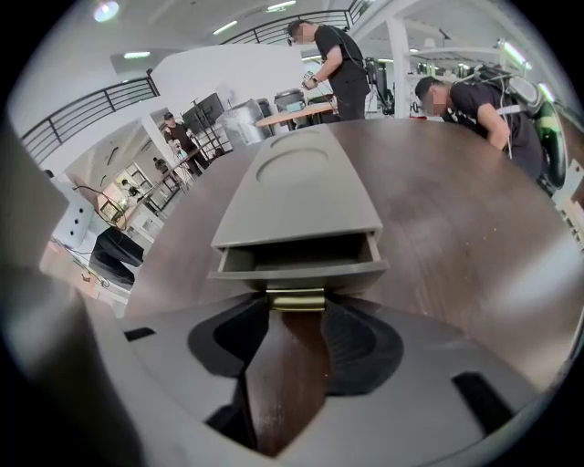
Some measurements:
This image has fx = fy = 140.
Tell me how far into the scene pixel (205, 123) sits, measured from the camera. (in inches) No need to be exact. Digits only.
107

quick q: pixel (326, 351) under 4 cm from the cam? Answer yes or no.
no

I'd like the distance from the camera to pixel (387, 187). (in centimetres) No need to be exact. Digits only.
18

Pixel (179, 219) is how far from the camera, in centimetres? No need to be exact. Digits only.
30

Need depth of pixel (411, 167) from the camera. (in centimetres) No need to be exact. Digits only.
20

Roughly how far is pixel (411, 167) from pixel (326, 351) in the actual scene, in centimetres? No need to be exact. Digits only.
30

